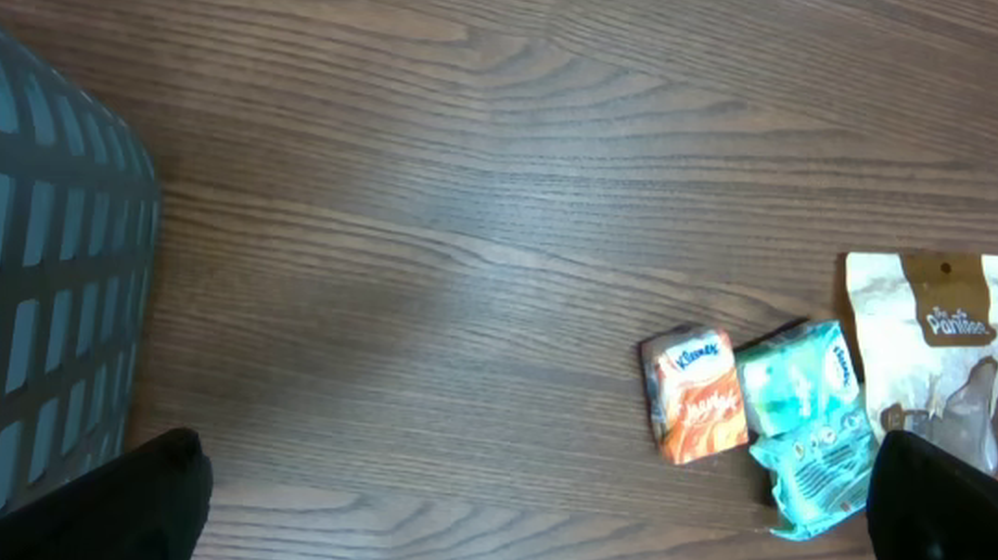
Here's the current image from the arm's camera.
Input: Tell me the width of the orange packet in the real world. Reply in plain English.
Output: Something like 56 mm.
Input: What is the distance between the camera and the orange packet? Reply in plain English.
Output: It's 361 mm away.
